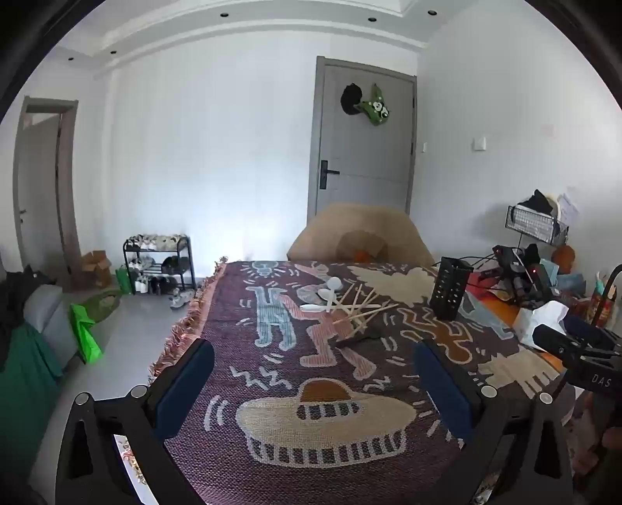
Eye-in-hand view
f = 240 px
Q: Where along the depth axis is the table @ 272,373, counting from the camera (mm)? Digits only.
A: 325
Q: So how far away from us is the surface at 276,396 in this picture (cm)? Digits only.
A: 28.5
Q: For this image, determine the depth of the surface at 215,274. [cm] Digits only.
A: 62.3
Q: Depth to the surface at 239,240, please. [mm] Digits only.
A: 1944
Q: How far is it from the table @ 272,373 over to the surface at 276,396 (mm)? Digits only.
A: 45
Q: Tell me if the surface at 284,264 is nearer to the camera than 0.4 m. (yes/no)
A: no
